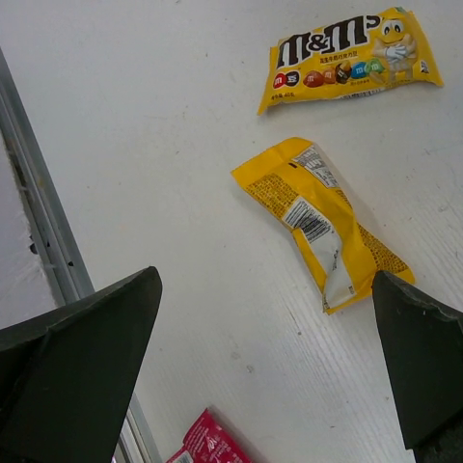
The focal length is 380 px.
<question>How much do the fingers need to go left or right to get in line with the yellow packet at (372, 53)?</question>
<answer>right by 66 mm</answer>
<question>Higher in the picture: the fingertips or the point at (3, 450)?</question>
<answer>the fingertips</answer>
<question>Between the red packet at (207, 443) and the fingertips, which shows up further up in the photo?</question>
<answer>the fingertips</answer>
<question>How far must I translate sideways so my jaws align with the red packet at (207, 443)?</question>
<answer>left by 49 mm</answer>
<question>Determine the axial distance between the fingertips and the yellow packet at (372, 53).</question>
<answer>172 mm</answer>
